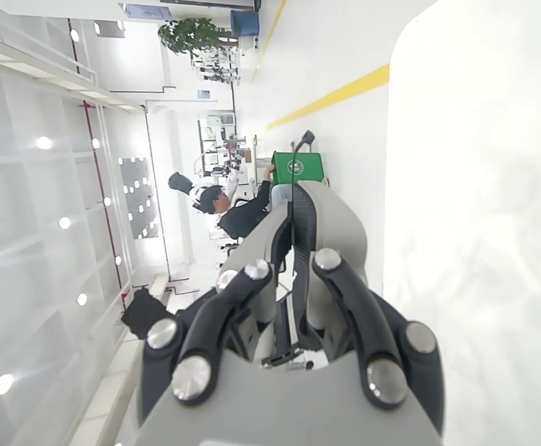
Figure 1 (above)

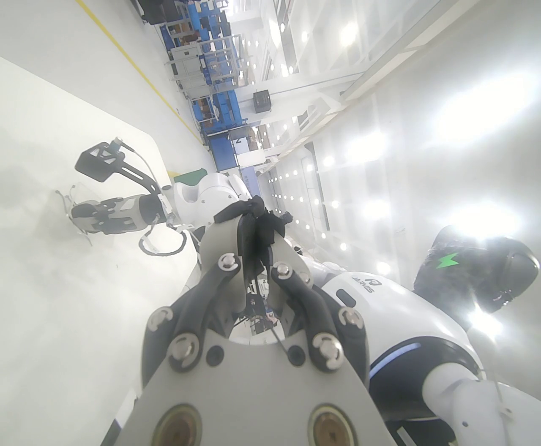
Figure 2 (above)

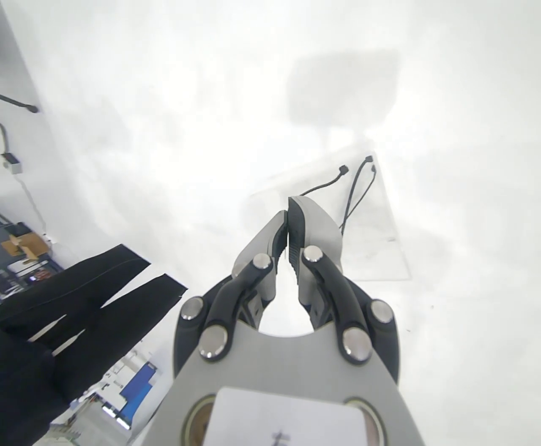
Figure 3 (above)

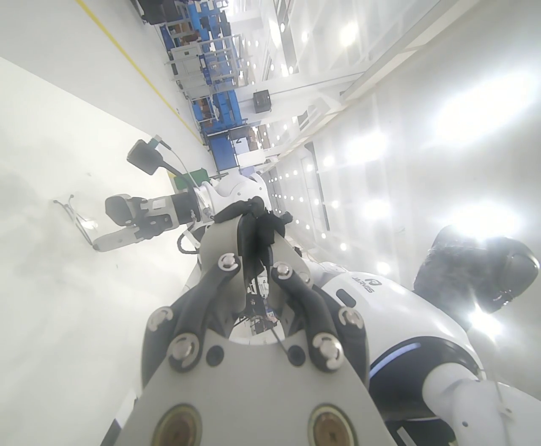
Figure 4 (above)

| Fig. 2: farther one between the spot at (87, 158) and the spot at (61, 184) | spot at (61, 184) |
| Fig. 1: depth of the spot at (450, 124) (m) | 0.26 |
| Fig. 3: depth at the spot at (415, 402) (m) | 0.26 |
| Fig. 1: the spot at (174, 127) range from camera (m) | 6.83 |
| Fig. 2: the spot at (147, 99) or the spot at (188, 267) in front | spot at (188, 267) |
